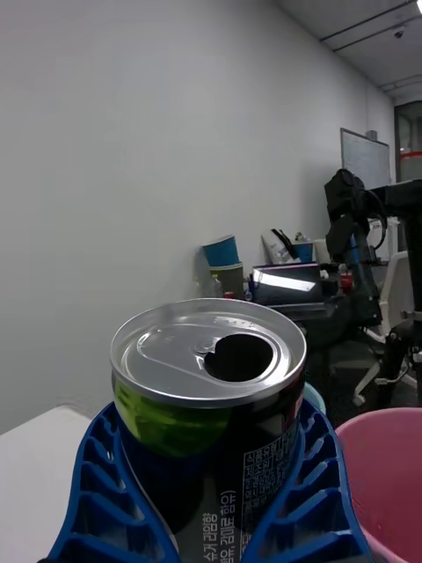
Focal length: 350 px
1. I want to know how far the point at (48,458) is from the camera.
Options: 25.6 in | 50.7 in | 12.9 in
25.6 in
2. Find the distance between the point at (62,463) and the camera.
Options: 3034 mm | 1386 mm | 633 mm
633 mm
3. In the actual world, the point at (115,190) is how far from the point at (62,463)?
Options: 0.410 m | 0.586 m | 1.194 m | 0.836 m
1.194 m
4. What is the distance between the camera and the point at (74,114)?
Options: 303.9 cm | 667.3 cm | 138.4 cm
138.4 cm
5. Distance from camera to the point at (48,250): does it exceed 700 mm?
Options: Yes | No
Yes
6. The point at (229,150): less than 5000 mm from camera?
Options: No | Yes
Yes
